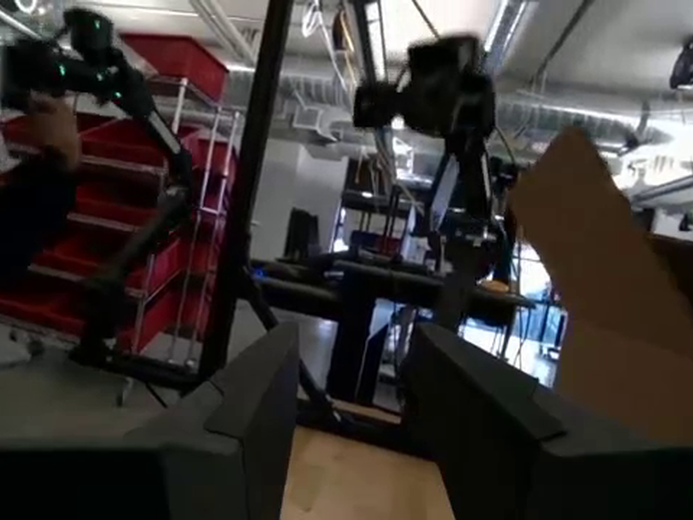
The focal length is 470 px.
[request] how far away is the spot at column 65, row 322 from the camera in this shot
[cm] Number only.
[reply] 236.9
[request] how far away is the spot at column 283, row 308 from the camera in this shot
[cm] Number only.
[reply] 119.2
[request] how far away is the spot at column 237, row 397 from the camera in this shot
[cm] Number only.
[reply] 6.6
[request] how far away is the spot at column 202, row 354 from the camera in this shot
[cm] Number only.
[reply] 80.0
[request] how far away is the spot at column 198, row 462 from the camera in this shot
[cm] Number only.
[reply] 3.7
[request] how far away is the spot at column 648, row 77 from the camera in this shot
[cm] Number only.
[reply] 345.7
